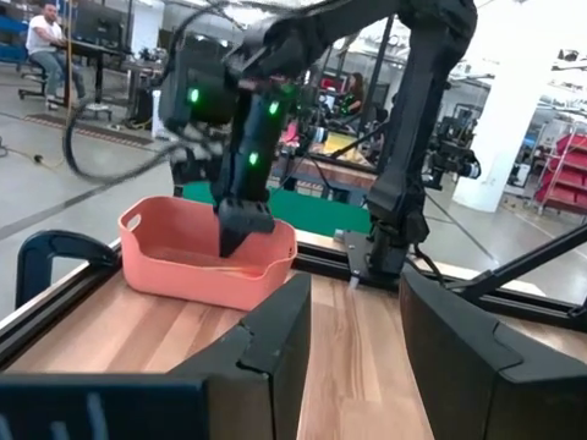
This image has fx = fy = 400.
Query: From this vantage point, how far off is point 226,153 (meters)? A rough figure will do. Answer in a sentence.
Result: The camera sees point 226,153 at a depth of 0.44 meters.
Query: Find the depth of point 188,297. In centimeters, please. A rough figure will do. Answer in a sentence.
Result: From the viewpoint of this photo, point 188,297 is 47 centimeters away.
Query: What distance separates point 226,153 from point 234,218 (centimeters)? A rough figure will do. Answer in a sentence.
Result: The estimated distance from point 234,218 to point 226,153 is 8 centimeters.
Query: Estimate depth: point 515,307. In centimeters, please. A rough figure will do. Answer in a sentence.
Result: From the lens, point 515,307 is about 62 centimeters away.
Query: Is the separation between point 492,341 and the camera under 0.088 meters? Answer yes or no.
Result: yes
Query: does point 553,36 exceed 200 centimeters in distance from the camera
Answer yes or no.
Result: yes
